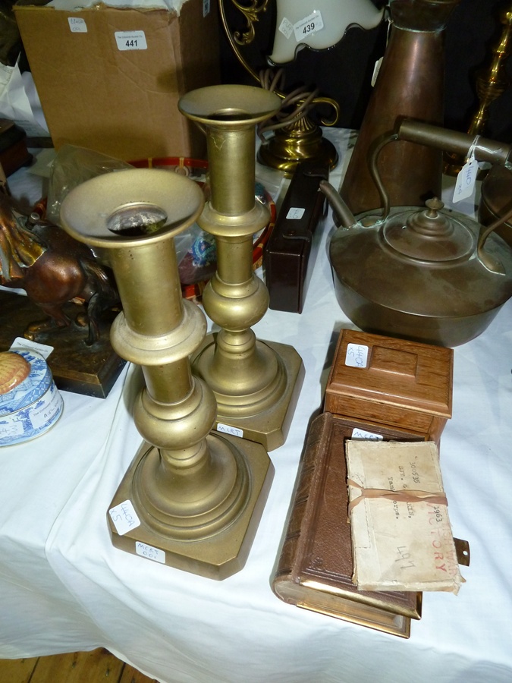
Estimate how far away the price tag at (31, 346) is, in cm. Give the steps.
Edge pixels: (12, 342), (51, 353)
True span ≈ 6.4 cm
Span in the image = √((51 - 12)² + (353 - 342)²) = 41 px
Focal length ≈ 480 px
Distance from the camera = focal length × true span / span in the image = 480 × 6.4 / 41 = 74.9 cm
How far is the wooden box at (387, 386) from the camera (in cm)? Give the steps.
Edge pixels: (330, 368), (452, 399)
True span ≈ 16.5 cm
Span in the image = √((452 - 330)² + (399 - 368)²) = 126 px
Distance from the camera = focal length × true span / span in the image = 480 × 16.5 / 126 = 62.9 cm
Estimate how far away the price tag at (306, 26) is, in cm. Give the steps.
Edge pixels: (294, 34), (322, 17)
True span ≈ 5.9 cm
Span in the image = √((322 - 294)² + (34 - 17)²) = 33 px
Distance from the camera = focal length × true span / span in the image = 480 × 5.9 / 33 = 85.8 cm
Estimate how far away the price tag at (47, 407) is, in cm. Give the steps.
Edge pixels: (61, 396), (32, 426)
True span ≈ 6.0 cm
Span in the image = √((61 - 32)² + (426 - 396)²) = 42 px
Distance from the camera = focal length × true span / span in the image = 480 × 6.0 / 42 = 68.6 cm
